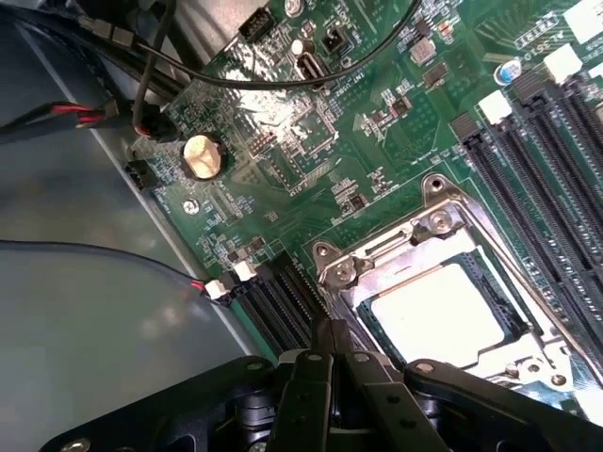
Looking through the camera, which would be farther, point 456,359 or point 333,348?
point 456,359

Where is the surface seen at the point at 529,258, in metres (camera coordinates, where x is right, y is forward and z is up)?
(0.087, 0.139, -0.011)

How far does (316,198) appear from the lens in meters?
0.164

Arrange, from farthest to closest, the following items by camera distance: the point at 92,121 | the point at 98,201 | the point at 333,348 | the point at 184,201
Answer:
the point at 184,201, the point at 98,201, the point at 92,121, the point at 333,348

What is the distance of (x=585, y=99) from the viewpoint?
0.120 m

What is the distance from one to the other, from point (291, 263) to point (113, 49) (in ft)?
0.446

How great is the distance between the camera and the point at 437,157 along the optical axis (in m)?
0.142

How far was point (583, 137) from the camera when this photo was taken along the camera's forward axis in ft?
0.402

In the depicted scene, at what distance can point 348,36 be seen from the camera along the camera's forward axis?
0.140 metres

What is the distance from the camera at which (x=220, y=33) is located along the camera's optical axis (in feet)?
0.558

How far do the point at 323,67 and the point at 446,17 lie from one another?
4.6 centimetres

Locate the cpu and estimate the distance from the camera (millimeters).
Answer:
(438, 315), 153 millimeters

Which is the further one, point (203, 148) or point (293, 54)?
point (203, 148)

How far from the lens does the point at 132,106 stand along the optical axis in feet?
0.486

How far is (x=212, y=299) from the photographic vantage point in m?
0.182

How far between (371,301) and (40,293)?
129 millimetres

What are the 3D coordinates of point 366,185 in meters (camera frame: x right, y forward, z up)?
(0.028, 0.155, 0.019)

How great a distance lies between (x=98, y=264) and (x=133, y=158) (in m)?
0.063
